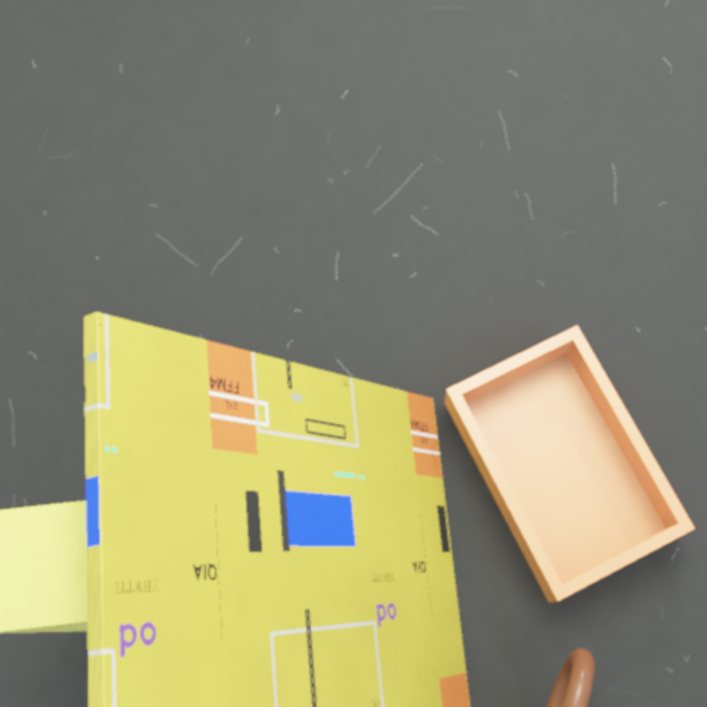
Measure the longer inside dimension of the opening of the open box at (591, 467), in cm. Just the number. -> 10.3
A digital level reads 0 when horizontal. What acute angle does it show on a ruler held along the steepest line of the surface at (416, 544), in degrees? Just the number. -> 57
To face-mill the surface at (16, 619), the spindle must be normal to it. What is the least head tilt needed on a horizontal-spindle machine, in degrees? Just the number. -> 90
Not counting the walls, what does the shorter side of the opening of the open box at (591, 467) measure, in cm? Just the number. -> 6.4
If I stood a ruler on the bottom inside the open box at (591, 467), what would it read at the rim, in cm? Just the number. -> 2.5
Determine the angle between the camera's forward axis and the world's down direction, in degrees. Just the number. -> 17
